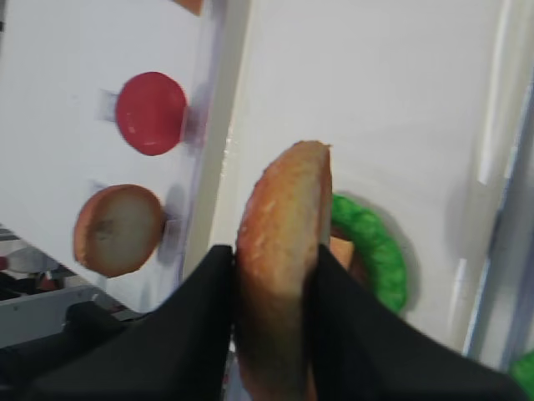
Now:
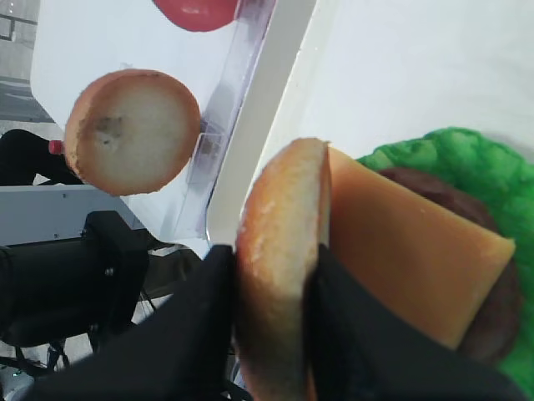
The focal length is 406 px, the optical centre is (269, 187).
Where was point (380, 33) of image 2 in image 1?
[272, 144]
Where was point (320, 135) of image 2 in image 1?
hidden
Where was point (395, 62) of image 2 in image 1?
hidden
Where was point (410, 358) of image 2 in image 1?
on the gripper
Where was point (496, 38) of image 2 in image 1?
[331, 142]
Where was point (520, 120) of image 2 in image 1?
[351, 182]
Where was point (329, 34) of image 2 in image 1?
[243, 146]
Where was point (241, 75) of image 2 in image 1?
[189, 177]
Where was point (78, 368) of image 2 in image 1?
on the gripper
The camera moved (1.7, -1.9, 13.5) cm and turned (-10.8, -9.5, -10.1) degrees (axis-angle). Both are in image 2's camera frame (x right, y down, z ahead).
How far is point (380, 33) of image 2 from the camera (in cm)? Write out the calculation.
Same point in image 1: (272, 144)
Lens distortion: small
With the camera's turn undone = (272, 144) rotated by (10.8, 9.5, 10.1) degrees = (356, 70)
Shift in y = 70 - 33 = 37 px
Pixels from centre = 70 - 187 = -117 px
Depth = (focal length * move down - pixels from centre * move ahead) / shift = (406 * (-1.9) - (-117) * 13.5) / 37 = (-771.4 - (-1579.5)) / 37 = 808.1 / 37 = 21.8 cm
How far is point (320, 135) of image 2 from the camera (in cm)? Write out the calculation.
Same point in image 1: hidden, so can't triangulate
Estimated depth ≈ 25.4 cm
